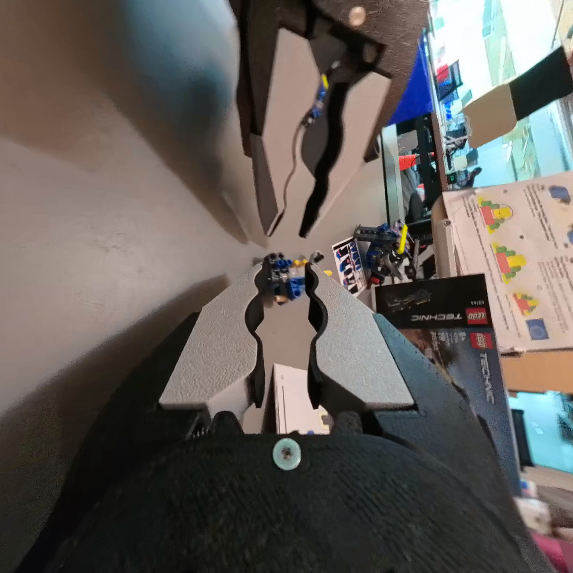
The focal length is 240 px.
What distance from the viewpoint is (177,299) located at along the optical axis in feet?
0.441

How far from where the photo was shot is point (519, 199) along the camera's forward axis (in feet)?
1.350

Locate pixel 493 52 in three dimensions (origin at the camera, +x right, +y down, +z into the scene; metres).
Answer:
(3.501, -3.956, 4.073)

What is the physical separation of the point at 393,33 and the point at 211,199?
0.129 m

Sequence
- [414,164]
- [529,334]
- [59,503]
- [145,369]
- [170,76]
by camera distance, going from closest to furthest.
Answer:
[59,503] < [145,369] < [170,76] < [529,334] < [414,164]

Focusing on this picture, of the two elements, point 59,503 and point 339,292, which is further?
point 339,292

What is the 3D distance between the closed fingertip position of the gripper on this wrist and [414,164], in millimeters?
3707

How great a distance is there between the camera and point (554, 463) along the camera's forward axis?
4663 mm

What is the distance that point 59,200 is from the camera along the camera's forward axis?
0.326 feet

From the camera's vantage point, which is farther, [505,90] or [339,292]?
[505,90]

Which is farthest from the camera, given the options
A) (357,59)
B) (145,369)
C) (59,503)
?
(357,59)

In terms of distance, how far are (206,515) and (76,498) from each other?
2.7 centimetres

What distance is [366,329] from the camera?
0.281 feet

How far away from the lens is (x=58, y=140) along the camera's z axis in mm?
101

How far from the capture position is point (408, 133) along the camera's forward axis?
2264 millimetres

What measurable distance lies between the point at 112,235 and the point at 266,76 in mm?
103

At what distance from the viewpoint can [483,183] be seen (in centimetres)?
457.5

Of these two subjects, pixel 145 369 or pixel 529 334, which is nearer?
pixel 145 369

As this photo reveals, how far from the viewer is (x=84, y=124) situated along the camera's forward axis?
109 mm

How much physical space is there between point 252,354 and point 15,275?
9.3 cm

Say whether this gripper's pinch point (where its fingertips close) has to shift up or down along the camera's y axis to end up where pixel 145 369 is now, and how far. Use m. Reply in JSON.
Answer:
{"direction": "down", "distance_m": 0.039}

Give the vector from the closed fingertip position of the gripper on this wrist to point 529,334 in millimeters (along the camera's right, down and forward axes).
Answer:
(374, 88, 216)

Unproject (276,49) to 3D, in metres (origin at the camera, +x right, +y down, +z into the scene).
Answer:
(-0.004, -0.105, 0.107)

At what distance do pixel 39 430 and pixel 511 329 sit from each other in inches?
20.71

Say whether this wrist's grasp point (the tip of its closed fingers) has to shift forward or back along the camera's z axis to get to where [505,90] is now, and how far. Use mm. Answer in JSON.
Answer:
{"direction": "forward", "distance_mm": 1312}

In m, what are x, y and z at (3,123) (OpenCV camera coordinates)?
(-0.105, -0.061, 0.089)

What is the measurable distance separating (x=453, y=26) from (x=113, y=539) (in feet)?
21.397
